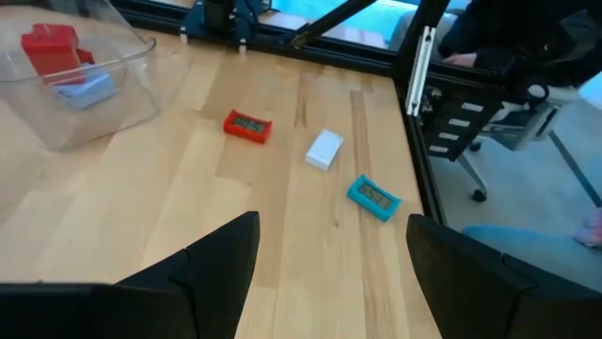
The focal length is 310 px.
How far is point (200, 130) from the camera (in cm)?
43.1
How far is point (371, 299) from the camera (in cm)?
32.7
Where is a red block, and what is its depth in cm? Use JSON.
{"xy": [246, 126], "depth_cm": 43.6}
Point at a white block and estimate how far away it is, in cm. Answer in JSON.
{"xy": [324, 149], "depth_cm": 43.4}
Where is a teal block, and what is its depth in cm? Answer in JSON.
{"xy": [373, 197], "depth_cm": 40.0}
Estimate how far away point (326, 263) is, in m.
0.344
